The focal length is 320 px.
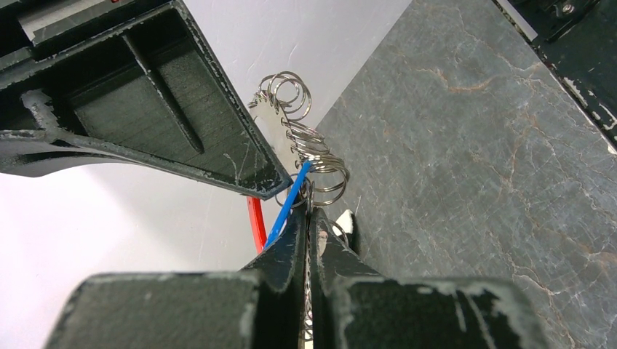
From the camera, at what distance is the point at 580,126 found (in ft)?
1.049

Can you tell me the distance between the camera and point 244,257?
84.1 cm

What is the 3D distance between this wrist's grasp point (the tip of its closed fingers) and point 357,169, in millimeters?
544

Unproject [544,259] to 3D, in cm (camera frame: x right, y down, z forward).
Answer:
(23.5, 8.5, 31.6)

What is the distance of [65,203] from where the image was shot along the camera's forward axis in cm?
70.0

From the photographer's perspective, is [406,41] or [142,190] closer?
[406,41]

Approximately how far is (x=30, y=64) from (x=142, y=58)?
0.112 feet

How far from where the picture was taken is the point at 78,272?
0.649 meters

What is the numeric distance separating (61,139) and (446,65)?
0.546 meters

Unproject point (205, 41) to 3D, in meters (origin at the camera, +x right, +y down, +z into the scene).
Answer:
(-0.040, -0.049, 0.115)

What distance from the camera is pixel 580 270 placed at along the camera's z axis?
288 mm

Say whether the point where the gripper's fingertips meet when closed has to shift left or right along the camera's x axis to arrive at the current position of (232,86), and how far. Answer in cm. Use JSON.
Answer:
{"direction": "left", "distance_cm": 2.9}

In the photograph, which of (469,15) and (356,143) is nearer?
(469,15)

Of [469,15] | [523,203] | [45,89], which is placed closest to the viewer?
[45,89]

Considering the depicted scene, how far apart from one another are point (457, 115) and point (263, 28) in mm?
513

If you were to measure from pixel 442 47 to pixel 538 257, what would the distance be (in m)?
0.378

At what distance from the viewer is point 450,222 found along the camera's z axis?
43.0 cm

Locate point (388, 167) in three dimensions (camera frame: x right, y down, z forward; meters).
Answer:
(0.140, -0.015, 0.587)

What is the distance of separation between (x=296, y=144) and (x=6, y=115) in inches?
4.16

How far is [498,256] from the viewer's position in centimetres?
35.9

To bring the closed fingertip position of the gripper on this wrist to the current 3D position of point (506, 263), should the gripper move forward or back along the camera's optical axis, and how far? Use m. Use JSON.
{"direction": "forward", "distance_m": 0.200}

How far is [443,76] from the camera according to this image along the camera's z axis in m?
0.522

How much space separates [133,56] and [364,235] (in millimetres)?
530

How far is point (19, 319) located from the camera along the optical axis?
58.8 centimetres

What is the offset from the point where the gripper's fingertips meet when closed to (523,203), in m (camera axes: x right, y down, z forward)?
(0.237, 0.012, 0.201)

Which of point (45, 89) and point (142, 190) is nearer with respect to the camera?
point (45, 89)

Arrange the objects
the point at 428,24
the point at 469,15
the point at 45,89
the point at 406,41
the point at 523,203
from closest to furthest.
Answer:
the point at 45,89 → the point at 523,203 → the point at 469,15 → the point at 428,24 → the point at 406,41
